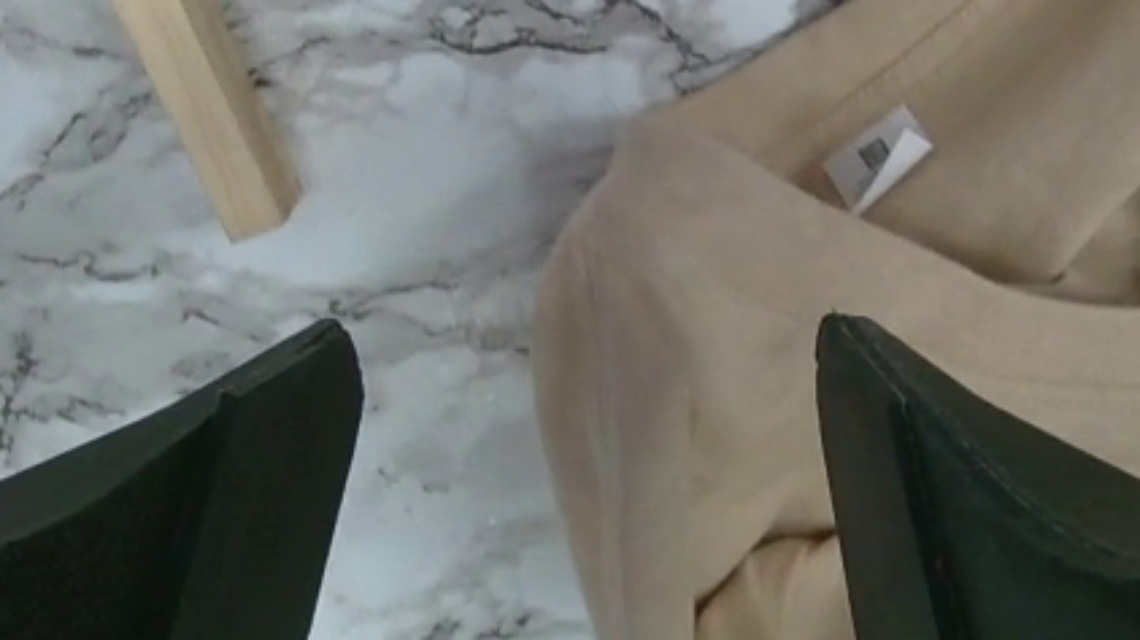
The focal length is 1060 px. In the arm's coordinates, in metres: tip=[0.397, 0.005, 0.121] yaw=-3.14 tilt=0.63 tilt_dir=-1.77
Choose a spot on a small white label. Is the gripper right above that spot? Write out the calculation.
Small white label: at (882, 155)
Where the gripper would land: (557, 249)
Offset right in the picture ≈ 0.078 m
Offset up in the picture ≈ 0.006 m
Picture right, in the arm's axes = (cos(yaw), sin(yaw)) = (cos(-3.14), sin(-3.14)) = (-1.000, -0.002)
Picture up, in the arm's axes = (-sin(yaw), cos(yaw)) = (0.002, -1.000)
Move = offset right × picture right + offset up × picture up = 0.078 × (-1.000, -0.002) + 0.006 × (0.002, -1.000) = (-0.078, -0.006) m
New position = tip + move = (0.397, 0.005) + (-0.078, -0.006) = (0.319, -0.001) m
Length of the move = √((-0.078)² + (-0.006)²) = 0.078 m
Lined up (within 0.02 m)? 0.078 ≥ 0.02, so no
